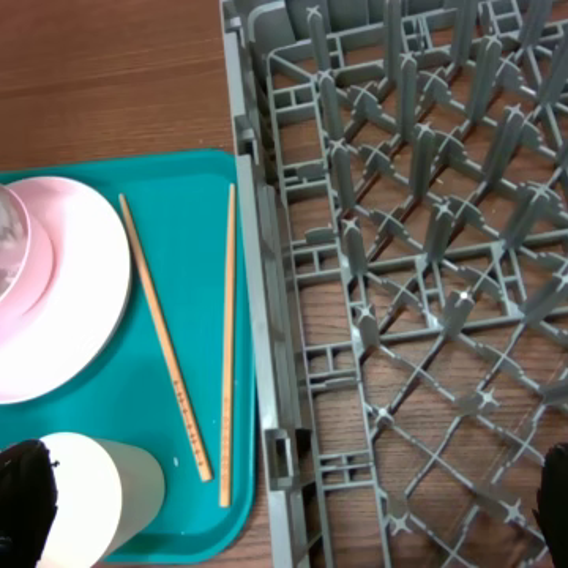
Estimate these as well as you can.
Compared with the jaws, the teal tray seen at (x=175, y=183) is off to the left.
Compared with the jaws, the grey rack seen at (x=526, y=218) is off to the right.
Compared with the jaws, the bowl seen at (x=27, y=257) is off to the left.
